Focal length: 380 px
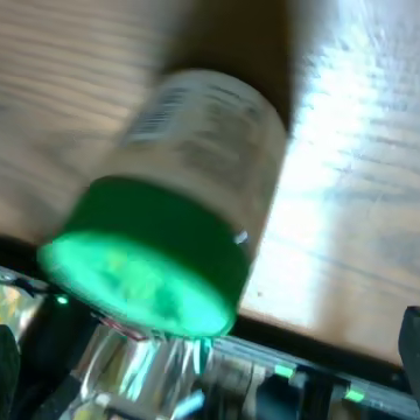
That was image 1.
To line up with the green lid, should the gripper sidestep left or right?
left
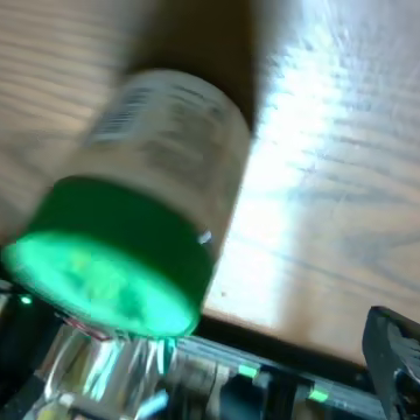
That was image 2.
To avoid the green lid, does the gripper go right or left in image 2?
right
